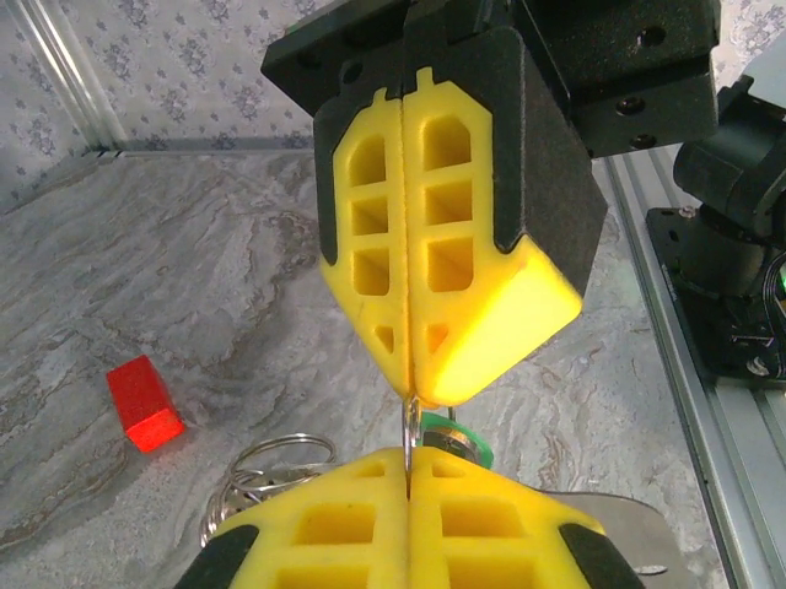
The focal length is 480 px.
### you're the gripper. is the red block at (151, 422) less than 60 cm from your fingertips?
yes

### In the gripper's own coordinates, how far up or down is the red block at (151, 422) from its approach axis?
down: 13.8 cm

